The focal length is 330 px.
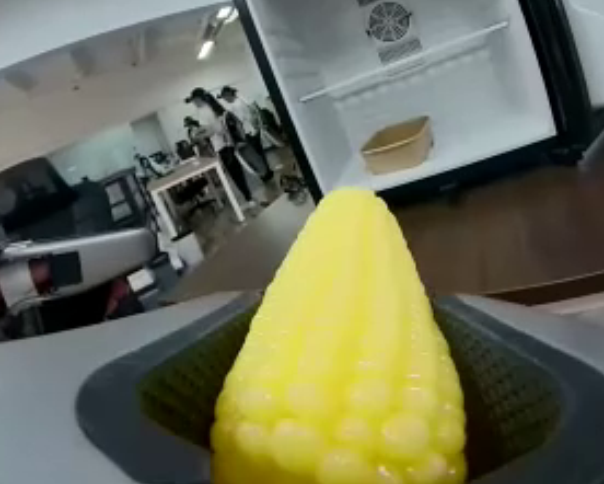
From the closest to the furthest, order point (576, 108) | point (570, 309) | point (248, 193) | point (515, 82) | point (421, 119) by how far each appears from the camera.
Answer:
point (570, 309)
point (576, 108)
point (515, 82)
point (421, 119)
point (248, 193)

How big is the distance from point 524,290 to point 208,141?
13.709 feet

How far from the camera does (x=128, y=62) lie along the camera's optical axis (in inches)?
159.85

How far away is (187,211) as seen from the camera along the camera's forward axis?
4.61 meters

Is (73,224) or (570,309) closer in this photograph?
(570,309)

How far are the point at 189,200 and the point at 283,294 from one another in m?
4.75

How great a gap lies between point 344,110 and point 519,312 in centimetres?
65.8

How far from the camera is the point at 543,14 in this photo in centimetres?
28.3

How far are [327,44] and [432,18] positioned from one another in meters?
0.23

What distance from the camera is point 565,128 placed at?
1.175 ft

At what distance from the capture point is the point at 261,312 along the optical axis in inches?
4.45

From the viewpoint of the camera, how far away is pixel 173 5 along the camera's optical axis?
217.5cm

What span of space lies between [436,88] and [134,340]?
0.67 metres

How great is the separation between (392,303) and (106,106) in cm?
518.1

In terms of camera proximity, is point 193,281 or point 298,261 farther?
point 193,281

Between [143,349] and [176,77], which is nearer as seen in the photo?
[143,349]

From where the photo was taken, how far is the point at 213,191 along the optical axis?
443.2cm

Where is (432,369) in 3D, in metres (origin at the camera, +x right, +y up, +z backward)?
(0.035, -0.037, -0.091)

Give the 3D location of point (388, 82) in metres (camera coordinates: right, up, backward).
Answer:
(0.177, 0.324, -0.608)

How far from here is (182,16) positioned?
2300 millimetres

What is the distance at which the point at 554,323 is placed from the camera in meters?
0.08

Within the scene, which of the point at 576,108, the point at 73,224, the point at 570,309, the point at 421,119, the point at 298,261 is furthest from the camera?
the point at 73,224

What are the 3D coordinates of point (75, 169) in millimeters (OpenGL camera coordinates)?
(-3068, 762, -4068)
